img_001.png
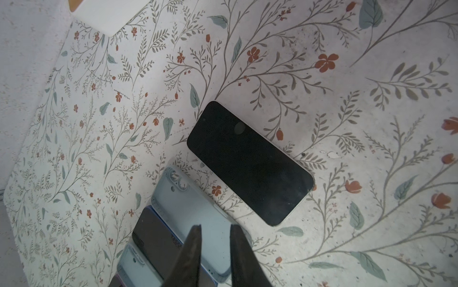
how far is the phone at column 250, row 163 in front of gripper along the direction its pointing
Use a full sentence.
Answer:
Along the gripper's pointing direction, the phone at column 250, row 163 lies ahead of the fingertips by 9.6 cm.
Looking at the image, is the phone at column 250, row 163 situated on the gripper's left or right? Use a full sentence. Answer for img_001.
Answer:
To reach the phone at column 250, row 163, the hand has to go right.
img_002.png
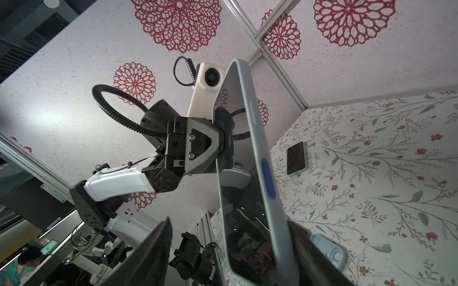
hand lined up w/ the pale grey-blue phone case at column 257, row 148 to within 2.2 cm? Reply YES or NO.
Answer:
NO.
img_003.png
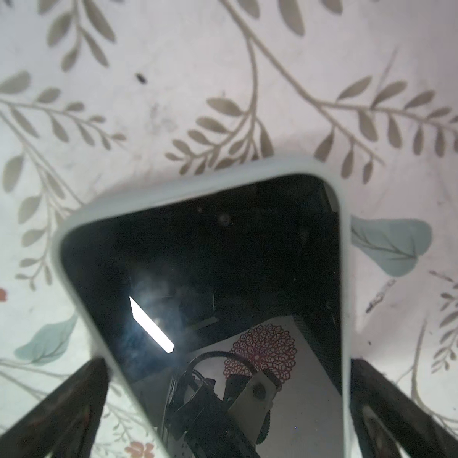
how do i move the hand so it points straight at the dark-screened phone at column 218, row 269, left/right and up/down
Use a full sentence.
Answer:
The in-plane displacement between the gripper axis and the dark-screened phone at column 218, row 269 amounts to 0.2 cm to the left and 4.2 cm up.
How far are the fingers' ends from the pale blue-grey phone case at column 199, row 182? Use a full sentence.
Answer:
The separation between the fingertips and the pale blue-grey phone case at column 199, row 182 measures 6.7 cm.
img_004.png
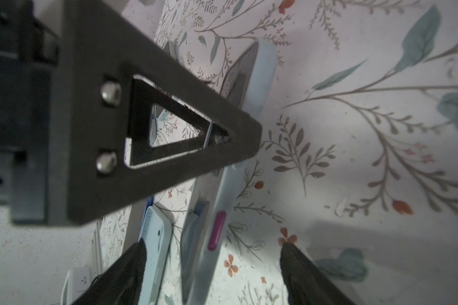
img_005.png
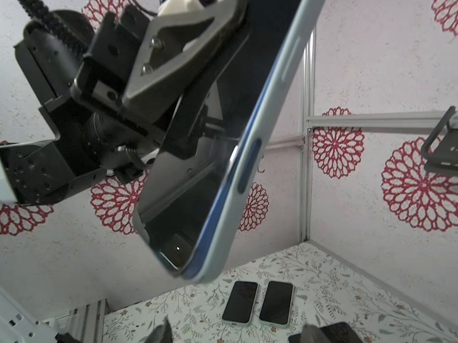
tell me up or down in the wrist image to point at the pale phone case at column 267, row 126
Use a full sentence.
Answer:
To point right at the pale phone case at column 267, row 126, the image-frame shift for the gripper is up.
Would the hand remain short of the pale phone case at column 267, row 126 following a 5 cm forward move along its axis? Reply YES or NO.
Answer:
NO.
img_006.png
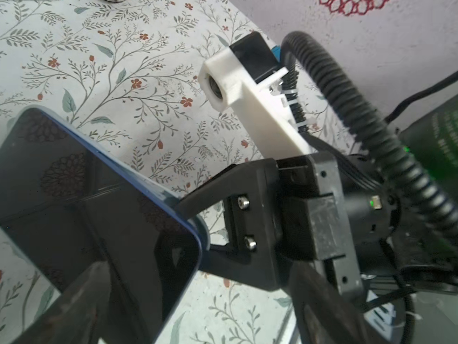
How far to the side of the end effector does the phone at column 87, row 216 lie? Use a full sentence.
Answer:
Seen from the wrist camera, the phone at column 87, row 216 is offset from the fingertips by 6.3 cm to the left.
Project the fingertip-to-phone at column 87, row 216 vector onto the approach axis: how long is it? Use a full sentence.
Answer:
The approach-axis offset between the TCP and the phone at column 87, row 216 is 4.2 cm.
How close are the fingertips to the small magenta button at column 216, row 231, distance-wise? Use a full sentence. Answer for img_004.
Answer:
Measured from the fingertips, the small magenta button at column 216, row 231 is 1.6 cm away.
